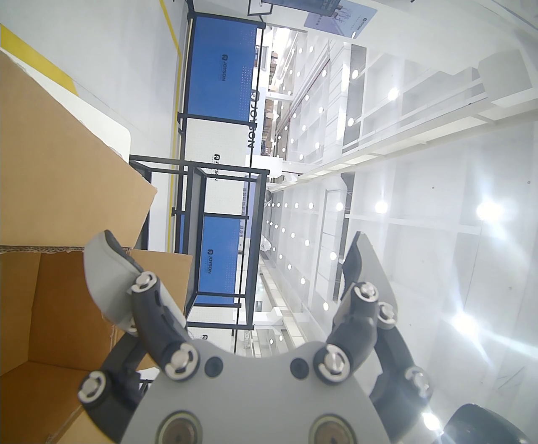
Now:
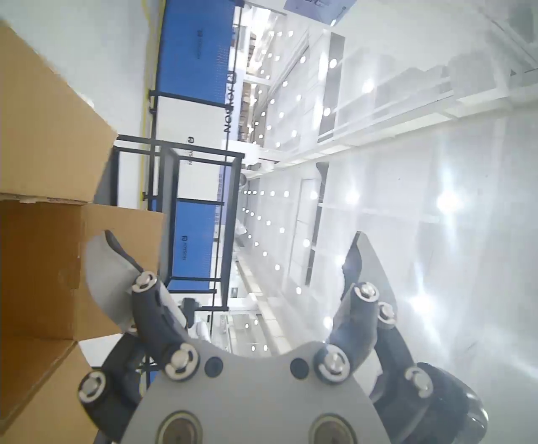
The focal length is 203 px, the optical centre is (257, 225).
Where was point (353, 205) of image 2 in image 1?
[382, 216]
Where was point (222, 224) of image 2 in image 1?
[246, 237]
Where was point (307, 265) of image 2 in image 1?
[334, 279]
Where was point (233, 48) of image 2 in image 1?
[255, 68]
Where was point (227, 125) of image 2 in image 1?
[250, 141]
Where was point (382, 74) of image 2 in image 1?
[408, 81]
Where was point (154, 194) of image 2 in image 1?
[183, 209]
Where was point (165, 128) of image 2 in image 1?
[193, 147]
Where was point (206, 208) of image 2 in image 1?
[231, 222]
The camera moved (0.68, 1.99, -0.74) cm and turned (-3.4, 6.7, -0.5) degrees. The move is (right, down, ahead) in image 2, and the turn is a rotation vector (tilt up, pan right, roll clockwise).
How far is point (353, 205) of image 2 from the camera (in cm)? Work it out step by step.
In image 1: (382, 216)
Lens distortion: small
Corrected for the turn = (382, 216) rotated by (3.4, -6.7, 0.5) degrees = (352, 206)
Disparity in x = 352 − 353 = -1 px, too small to triangulate
Estimated depth ≈ 448.1 cm
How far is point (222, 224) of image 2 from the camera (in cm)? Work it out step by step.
In image 1: (246, 237)
Lens distortion: small
Corrected for the turn = (246, 237) rotated by (3.4, -6.7, 0.5) degrees = (222, 225)
Disparity in y = 225 − 224 = 1 px, too small to triangulate
Estimated depth ≈ 326.4 cm
